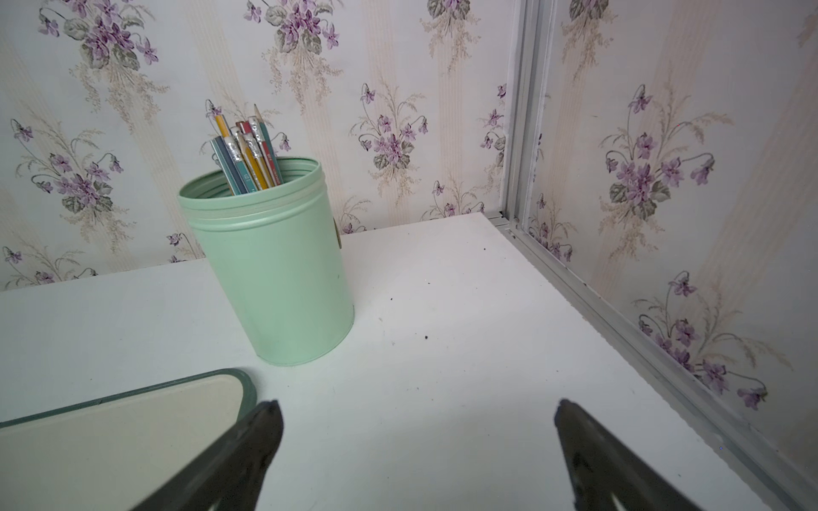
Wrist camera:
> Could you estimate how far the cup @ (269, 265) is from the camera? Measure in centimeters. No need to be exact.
That's 22 cm.
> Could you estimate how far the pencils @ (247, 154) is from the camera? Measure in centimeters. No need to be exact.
That's 23 cm.
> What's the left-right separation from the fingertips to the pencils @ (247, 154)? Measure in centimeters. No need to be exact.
That's 13 cm to the left.
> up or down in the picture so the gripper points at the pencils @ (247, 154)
Up, as the camera sees it.
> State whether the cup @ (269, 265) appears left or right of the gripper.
It's left for the cup @ (269, 265).
